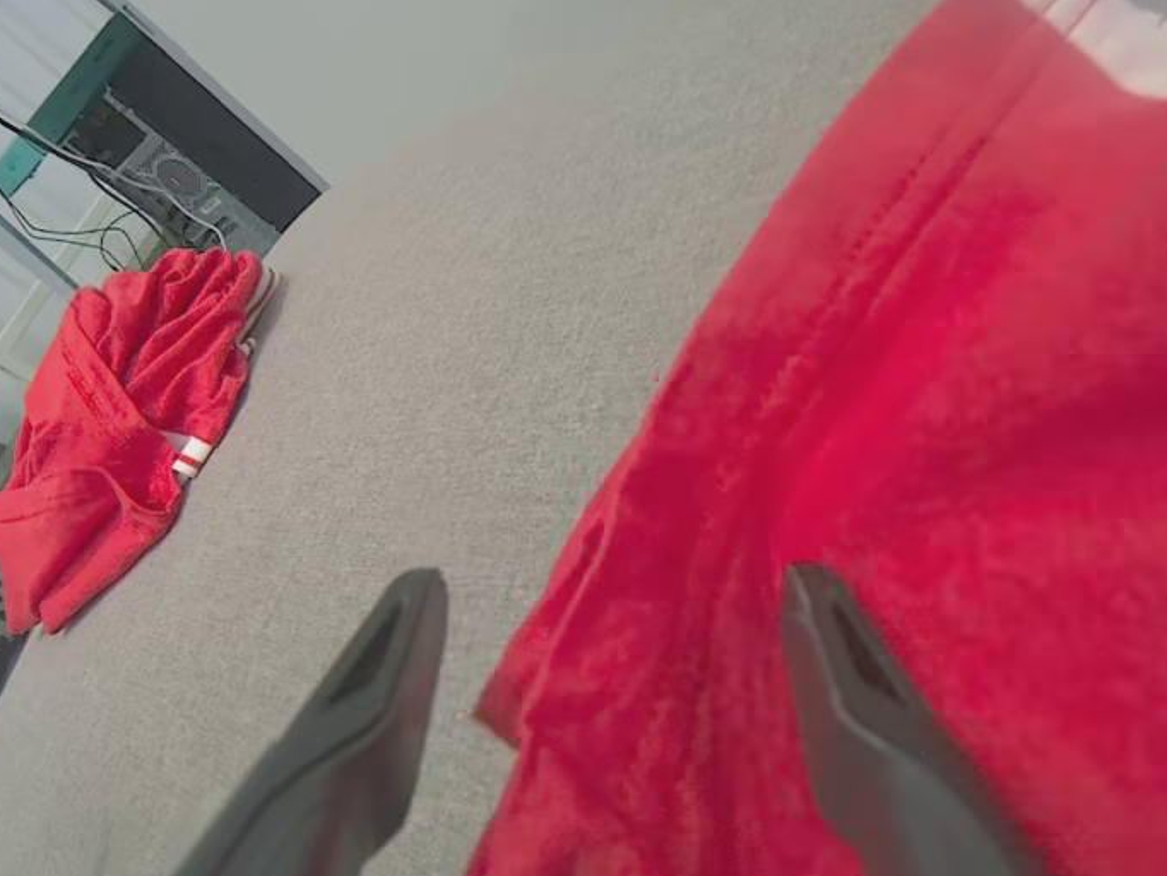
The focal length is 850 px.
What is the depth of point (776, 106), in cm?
25.0
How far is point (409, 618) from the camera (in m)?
0.095
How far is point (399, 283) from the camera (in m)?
0.354
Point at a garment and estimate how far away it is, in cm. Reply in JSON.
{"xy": [144, 366], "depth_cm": 39.4}
